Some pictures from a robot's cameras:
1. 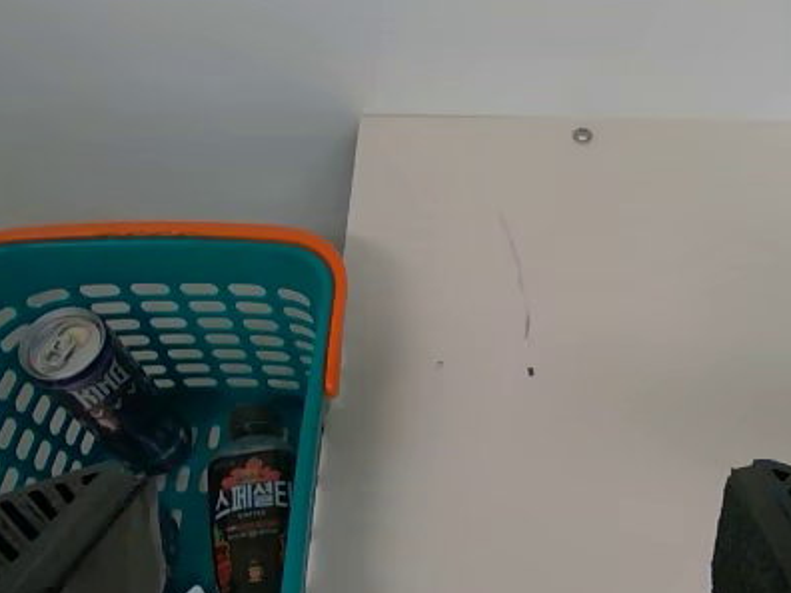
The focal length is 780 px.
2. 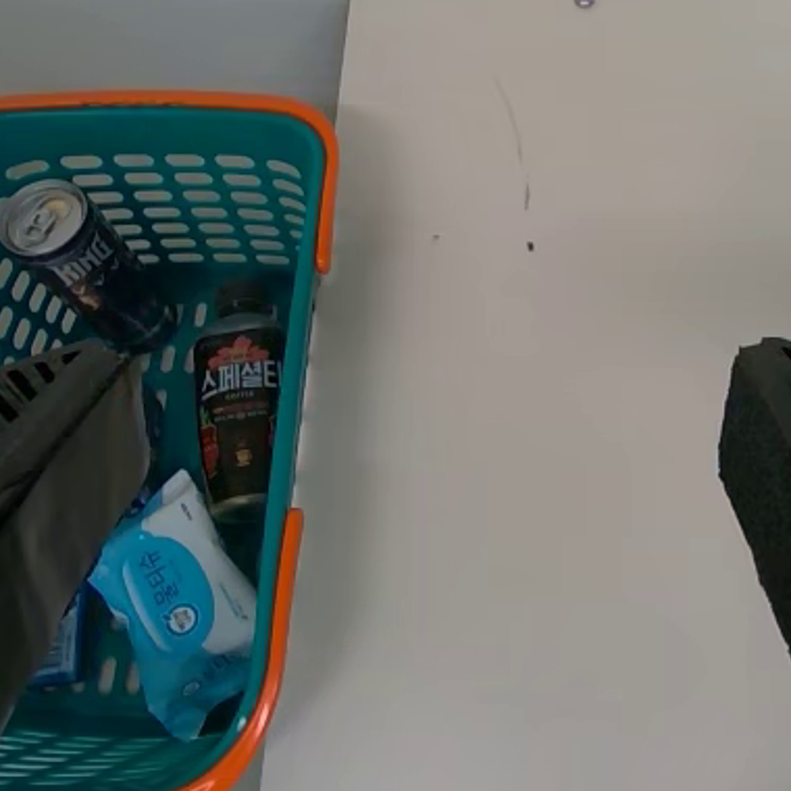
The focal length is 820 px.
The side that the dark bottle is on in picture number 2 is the left.
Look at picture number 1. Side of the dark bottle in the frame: left.
